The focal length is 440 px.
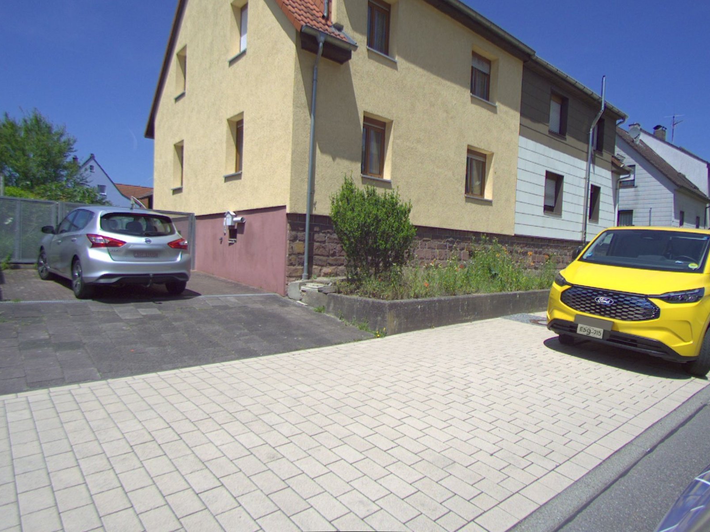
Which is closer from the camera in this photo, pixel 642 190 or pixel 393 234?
pixel 393 234

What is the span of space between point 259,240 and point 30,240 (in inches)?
217

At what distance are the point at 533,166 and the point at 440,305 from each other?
938 cm

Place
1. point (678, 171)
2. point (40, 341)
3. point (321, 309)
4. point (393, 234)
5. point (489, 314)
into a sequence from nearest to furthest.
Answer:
point (40, 341) → point (393, 234) → point (321, 309) → point (489, 314) → point (678, 171)

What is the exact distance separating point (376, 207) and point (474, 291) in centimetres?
280

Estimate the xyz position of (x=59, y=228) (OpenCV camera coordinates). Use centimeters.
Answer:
(-586, -71, 872)

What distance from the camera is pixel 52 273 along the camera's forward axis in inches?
355

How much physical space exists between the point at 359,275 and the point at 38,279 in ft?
22.0

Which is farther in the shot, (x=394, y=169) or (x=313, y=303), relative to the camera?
(x=394, y=169)

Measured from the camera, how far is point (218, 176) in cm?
1151

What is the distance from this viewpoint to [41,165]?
24.2 meters

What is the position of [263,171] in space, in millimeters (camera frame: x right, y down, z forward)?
(-2016, -2003, 9719)

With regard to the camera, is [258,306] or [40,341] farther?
[258,306]

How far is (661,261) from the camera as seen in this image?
6224mm

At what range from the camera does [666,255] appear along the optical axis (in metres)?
6.53

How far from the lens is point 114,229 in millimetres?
7505

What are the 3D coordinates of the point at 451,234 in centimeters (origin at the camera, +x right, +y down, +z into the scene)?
(271, -86, 1246)

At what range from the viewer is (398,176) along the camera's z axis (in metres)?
10.9

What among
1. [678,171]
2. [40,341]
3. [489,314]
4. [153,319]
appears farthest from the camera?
[678,171]

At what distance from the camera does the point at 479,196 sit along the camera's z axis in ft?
42.5

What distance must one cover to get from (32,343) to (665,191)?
3174 centimetres

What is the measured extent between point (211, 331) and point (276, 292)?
3003mm

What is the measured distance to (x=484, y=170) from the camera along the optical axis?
1374 centimetres
